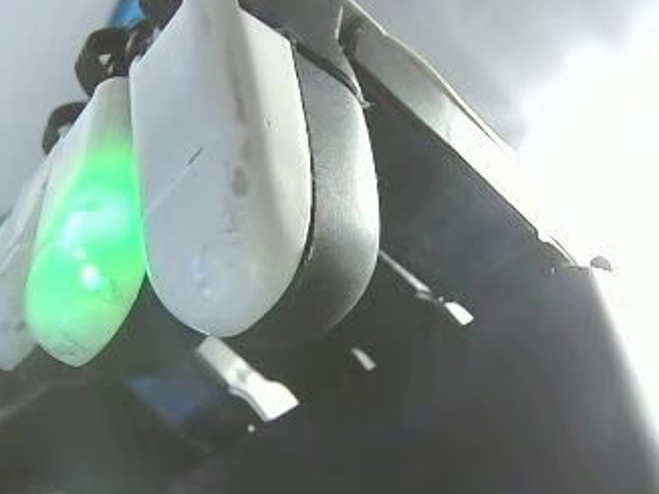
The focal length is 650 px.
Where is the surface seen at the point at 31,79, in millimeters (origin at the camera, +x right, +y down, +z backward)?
(-188, -105, -411)

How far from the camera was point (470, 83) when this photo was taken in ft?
1.692

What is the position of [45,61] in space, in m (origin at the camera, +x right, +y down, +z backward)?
(-0.177, -0.116, -0.408)

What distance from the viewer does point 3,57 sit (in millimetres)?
376

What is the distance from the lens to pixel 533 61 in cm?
48.9

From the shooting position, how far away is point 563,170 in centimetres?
53.6

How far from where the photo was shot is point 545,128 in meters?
0.516

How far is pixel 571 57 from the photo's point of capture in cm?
48.1

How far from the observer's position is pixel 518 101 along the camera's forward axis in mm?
510

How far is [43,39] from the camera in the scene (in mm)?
392

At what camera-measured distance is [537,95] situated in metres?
0.503

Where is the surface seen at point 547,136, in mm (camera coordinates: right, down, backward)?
(171, -87, -519)
